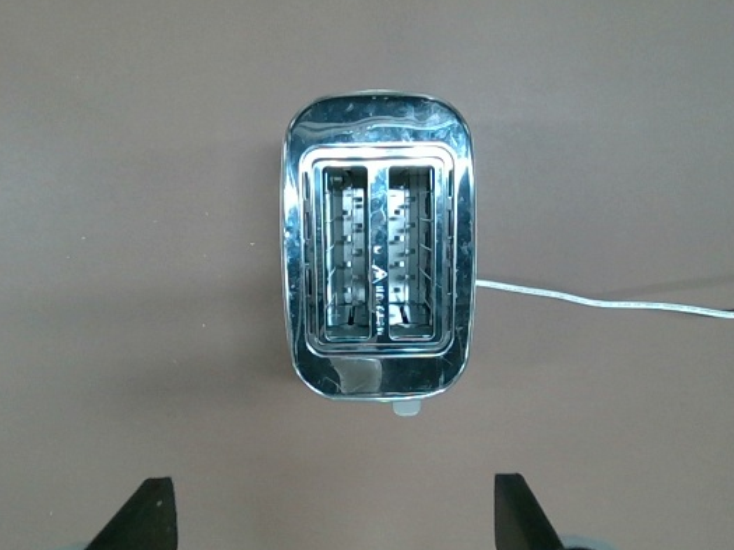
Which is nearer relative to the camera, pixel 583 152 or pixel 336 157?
pixel 336 157

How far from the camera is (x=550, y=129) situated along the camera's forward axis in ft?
1.955

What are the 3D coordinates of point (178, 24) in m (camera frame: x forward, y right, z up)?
(0.584, -0.202, 0.269)

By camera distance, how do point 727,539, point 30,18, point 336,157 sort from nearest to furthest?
point 336,157, point 30,18, point 727,539

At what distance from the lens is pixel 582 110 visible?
1.946 ft

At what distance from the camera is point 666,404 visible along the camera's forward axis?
0.634 m

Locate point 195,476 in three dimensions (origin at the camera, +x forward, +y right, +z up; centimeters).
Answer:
(64.7, -20.8, -24.5)

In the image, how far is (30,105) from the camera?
0.594 meters

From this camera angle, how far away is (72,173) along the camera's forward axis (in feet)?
1.978

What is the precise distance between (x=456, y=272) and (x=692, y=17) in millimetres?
416

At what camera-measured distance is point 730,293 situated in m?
0.618

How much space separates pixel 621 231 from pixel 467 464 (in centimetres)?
32.6

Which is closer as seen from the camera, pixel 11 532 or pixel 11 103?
pixel 11 103

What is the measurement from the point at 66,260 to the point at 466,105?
48.1 cm

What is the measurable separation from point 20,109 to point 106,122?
0.313 ft

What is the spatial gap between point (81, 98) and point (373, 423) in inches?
19.33

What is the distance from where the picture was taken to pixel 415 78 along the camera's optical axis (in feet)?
1.935

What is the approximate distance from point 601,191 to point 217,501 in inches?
22.88

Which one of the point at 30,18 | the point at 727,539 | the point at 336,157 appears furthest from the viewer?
the point at 727,539

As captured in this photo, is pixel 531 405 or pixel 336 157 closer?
pixel 336 157

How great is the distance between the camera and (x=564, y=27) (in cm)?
58.3

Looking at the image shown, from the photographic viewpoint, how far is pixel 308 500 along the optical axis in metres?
0.651

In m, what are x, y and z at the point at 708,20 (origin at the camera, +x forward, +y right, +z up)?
(0.581, 0.367, 0.274)
